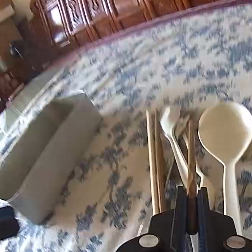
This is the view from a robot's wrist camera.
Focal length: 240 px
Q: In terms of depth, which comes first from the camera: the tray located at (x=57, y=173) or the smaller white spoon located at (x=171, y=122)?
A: The smaller white spoon
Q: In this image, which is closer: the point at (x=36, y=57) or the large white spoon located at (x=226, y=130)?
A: The large white spoon located at (x=226, y=130)
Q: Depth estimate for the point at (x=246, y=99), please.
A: 25.1 centimeters
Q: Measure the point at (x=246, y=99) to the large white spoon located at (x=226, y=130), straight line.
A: 6.8 centimeters
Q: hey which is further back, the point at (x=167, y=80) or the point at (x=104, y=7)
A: The point at (x=104, y=7)
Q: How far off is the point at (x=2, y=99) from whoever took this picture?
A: 182.8 centimeters
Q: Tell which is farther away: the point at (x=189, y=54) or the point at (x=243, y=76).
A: The point at (x=189, y=54)
